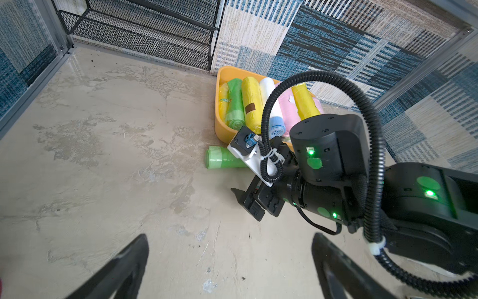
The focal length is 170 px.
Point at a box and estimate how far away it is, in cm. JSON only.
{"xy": [221, 126], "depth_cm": 38.2}
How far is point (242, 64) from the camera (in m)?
0.586
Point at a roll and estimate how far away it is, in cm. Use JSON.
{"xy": [222, 160], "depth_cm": 36.8}
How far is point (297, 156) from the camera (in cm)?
19.4
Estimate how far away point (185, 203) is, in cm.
32.5
